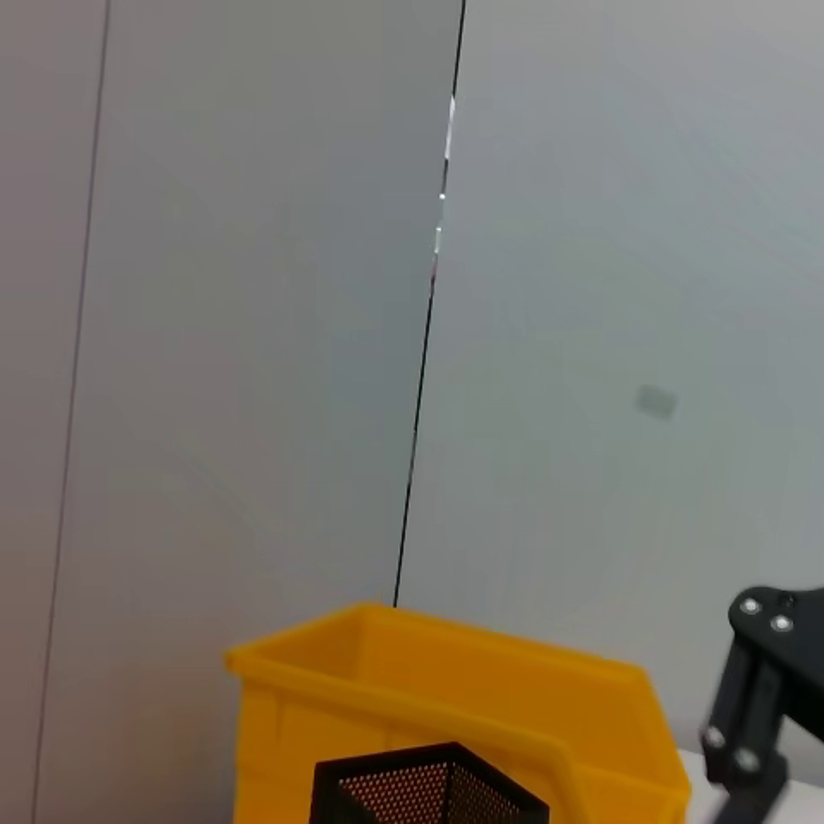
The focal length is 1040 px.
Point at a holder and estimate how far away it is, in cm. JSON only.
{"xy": [426, 792], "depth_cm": 46.2}
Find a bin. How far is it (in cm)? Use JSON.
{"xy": [460, 689], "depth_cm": 61.1}
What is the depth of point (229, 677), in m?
0.66
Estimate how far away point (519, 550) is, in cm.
85.8
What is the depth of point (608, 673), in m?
0.58
